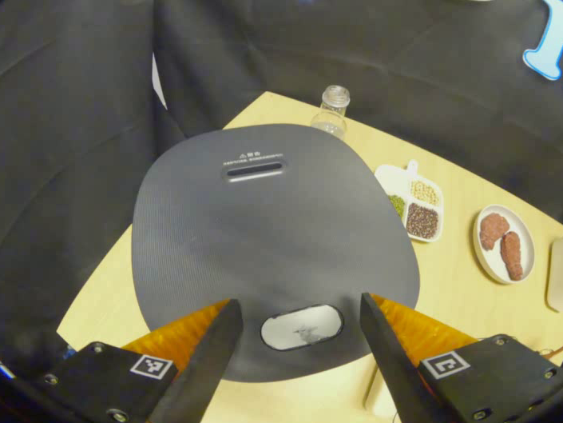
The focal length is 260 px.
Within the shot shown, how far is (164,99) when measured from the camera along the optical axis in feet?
2.410

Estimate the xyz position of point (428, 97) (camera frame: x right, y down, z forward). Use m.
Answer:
(0.348, -0.304, 0.476)

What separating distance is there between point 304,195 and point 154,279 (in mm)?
142

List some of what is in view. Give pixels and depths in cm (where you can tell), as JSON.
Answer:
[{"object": "bottle", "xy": [332, 111], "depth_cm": 34.3}, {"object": "rice cooker", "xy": [266, 232], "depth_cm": 19.3}, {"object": "light silver button", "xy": [302, 327]}]

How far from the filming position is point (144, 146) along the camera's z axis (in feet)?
2.367

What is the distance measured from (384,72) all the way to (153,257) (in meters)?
0.599

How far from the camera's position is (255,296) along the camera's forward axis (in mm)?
171

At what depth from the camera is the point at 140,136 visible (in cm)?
68.4

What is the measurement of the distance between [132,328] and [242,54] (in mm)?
728

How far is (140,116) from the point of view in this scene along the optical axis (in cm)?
63.7

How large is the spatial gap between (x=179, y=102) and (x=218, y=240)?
2.523ft

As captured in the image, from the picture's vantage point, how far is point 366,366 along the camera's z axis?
303 mm

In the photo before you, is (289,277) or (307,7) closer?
(289,277)

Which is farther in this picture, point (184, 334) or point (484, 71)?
point (484, 71)

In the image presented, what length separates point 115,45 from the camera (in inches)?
16.26

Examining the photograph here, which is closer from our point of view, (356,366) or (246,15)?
(356,366)

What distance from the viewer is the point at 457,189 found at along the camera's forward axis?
51.1 cm

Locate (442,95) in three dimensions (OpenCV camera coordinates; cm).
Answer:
(37.6, -30.4, 45.4)
